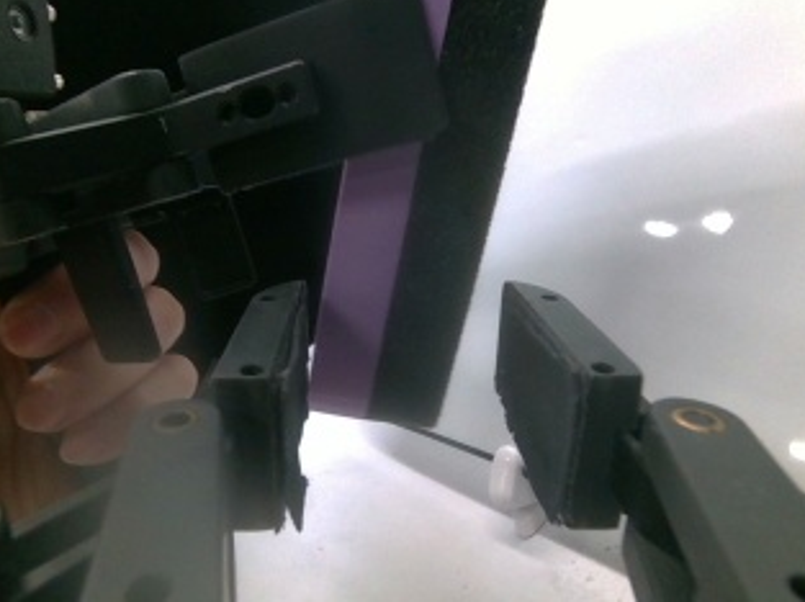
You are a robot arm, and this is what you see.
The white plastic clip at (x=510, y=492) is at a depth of 8 inches.
